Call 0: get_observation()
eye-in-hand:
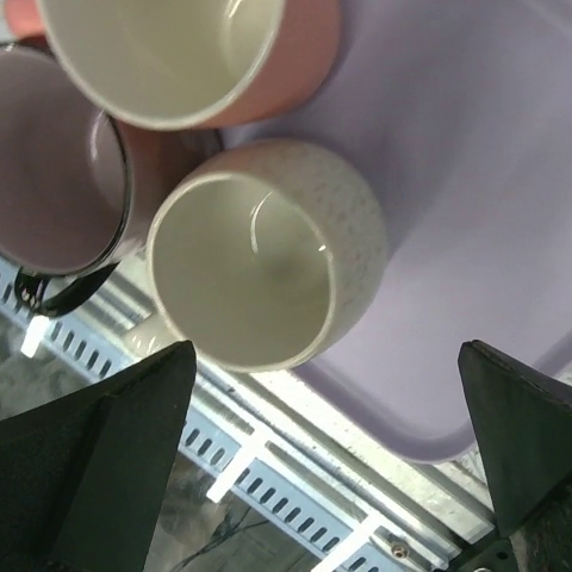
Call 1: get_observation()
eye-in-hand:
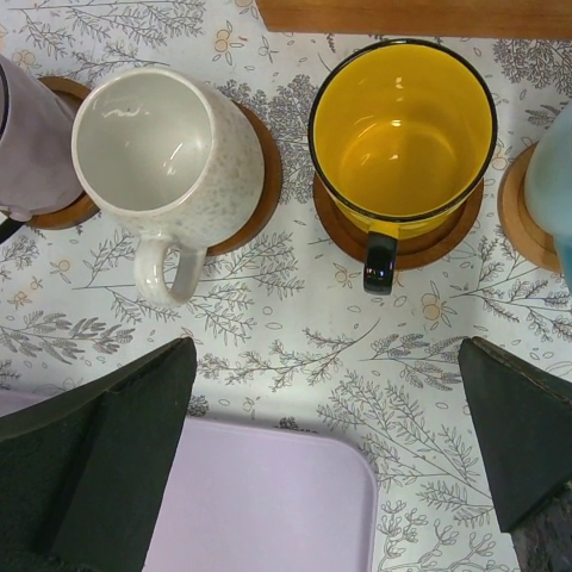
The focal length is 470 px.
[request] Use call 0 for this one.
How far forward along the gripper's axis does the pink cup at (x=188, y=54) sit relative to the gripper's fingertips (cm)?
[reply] 10.4 cm
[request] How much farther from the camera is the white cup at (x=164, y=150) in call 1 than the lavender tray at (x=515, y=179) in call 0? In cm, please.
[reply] 8.5 cm
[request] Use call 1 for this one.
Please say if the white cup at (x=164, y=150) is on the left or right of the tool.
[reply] left
